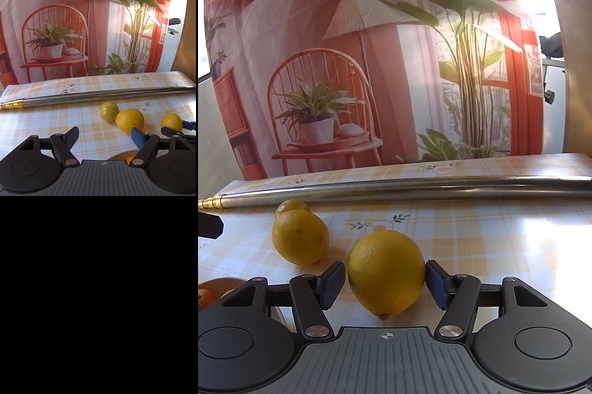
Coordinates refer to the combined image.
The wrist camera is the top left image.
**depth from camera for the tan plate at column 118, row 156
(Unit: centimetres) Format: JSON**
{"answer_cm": 17.9}

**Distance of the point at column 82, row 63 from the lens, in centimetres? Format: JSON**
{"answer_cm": 68.7}

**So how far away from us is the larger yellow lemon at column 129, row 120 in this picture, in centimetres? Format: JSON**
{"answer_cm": 21.6}

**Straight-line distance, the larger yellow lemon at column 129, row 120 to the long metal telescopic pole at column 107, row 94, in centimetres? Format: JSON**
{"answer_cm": 11.5}

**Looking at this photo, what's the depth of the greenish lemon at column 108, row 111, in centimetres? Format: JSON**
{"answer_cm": 24.7}

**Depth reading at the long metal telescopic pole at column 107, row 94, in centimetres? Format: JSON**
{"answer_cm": 31.0}

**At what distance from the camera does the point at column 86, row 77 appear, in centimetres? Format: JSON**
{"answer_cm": 42.6}

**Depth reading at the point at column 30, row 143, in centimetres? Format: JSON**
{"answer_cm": 7.9}

